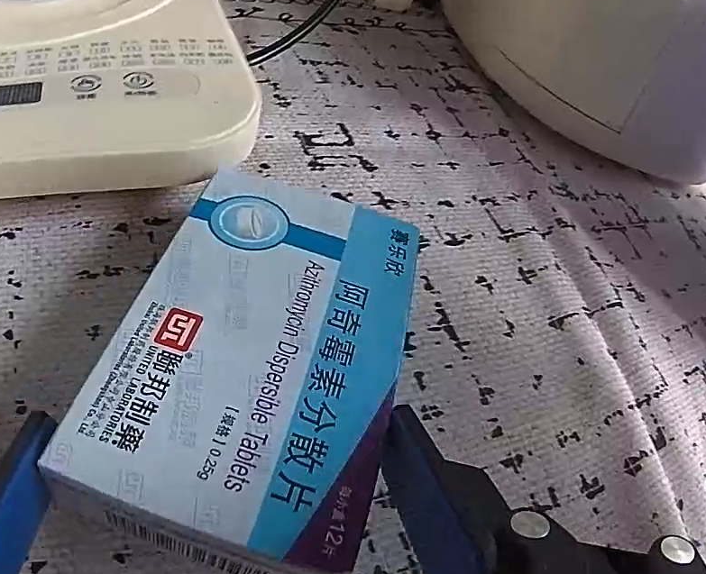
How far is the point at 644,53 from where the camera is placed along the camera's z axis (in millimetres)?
226

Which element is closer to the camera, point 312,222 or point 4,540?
point 4,540

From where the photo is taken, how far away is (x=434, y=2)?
0.36m

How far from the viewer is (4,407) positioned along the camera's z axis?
4.53 inches

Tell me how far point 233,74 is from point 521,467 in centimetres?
15.9

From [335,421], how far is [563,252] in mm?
150

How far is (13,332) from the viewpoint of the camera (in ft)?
0.42

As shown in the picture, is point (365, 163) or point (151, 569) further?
point (365, 163)

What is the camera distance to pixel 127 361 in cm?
10.7

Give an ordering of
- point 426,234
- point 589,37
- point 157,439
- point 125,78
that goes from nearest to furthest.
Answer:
point 157,439
point 125,78
point 426,234
point 589,37

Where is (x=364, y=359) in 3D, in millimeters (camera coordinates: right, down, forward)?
(3, 16, 125)

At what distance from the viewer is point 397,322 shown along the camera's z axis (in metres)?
0.14

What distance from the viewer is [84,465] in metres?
0.09

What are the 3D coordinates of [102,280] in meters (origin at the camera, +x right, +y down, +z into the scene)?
(-0.071, -0.002, 0.148)

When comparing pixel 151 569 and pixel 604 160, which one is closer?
pixel 151 569

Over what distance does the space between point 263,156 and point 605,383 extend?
152 mm

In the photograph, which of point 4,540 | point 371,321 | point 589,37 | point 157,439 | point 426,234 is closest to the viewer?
point 4,540

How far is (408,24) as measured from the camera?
326 millimetres

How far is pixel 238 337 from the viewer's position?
0.390 ft

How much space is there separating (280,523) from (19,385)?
7.8 cm

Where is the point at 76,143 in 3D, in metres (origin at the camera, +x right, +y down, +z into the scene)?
(-0.078, -0.042, 0.141)

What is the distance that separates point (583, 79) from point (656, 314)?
0.381 ft

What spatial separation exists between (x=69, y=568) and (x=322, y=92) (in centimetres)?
21.5
